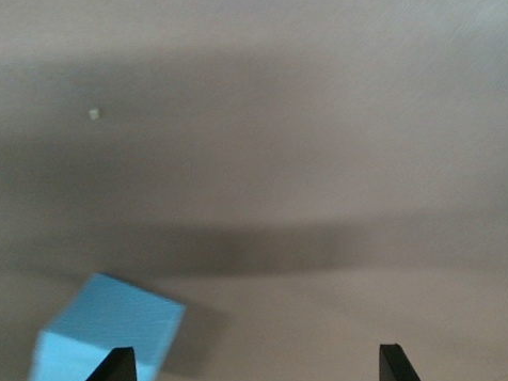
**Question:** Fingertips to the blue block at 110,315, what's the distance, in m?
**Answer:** 0.115 metres

